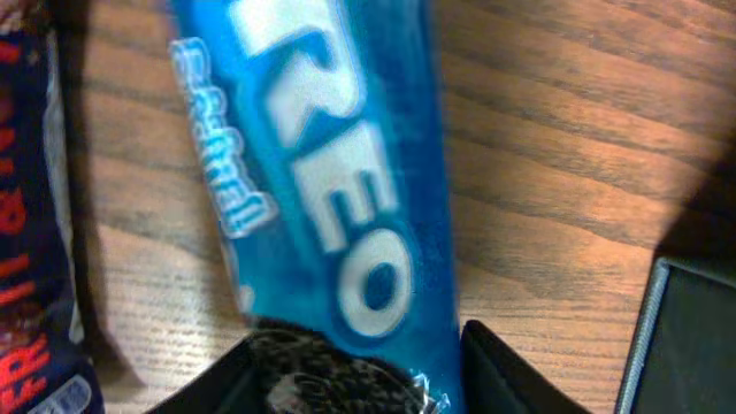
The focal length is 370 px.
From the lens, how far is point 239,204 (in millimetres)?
63

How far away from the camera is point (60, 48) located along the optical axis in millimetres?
82

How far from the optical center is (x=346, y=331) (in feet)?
0.212

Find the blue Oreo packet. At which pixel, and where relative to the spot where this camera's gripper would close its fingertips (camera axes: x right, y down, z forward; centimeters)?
[328, 173], offset (-0.6, -3.9, -3.4)

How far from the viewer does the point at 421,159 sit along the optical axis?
0.065 meters

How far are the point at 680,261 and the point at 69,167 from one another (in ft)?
0.540

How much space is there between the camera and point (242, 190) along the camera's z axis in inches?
2.47

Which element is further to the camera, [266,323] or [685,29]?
[685,29]

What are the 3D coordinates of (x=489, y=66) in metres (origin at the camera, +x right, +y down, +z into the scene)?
(0.030, -0.036, 0.095)

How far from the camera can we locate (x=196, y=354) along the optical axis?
0.101 m

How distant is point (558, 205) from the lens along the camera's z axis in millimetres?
105

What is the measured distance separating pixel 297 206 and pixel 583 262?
91mm

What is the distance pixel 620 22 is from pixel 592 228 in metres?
0.056

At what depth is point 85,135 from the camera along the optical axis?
0.087 m

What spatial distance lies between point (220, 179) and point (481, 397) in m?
0.067

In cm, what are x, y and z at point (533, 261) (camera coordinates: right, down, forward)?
(4.7, 1.6, 10.8)
